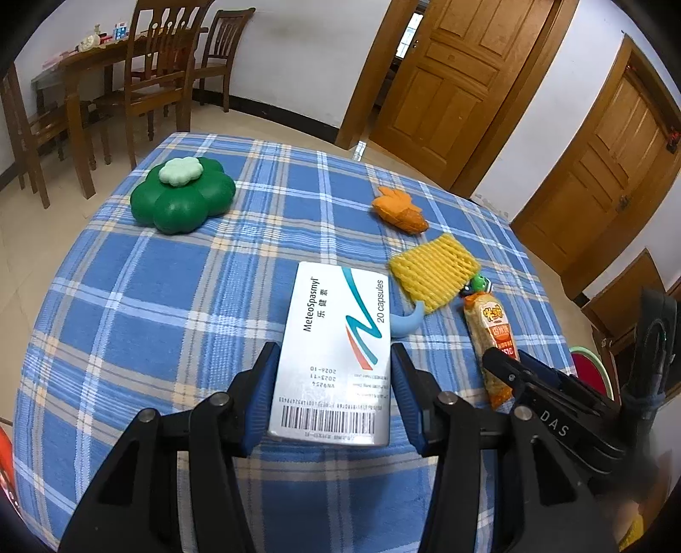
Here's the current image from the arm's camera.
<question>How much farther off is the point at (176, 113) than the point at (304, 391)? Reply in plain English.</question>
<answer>Taking the point at (304, 391) as the reference, the point at (176, 113) is farther away by 87.3 centimetres.</answer>
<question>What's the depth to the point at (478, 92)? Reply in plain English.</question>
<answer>The point at (478, 92) appears at a camera distance of 121.5 centimetres.</answer>
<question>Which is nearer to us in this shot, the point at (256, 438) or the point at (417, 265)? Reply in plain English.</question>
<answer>Of the point at (417, 265) and the point at (256, 438), the one nearer the lens is the point at (256, 438).</answer>
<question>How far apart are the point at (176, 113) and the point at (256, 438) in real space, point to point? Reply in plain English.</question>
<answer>The estimated distance from the point at (256, 438) to the point at (176, 113) is 153.6 centimetres.</answer>
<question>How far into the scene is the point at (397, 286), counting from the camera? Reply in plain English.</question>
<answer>The camera sees the point at (397, 286) at a depth of 21.4 centimetres.</answer>
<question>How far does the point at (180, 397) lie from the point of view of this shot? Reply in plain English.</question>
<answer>The scene depth at the point at (180, 397) is 11.6 centimetres.</answer>
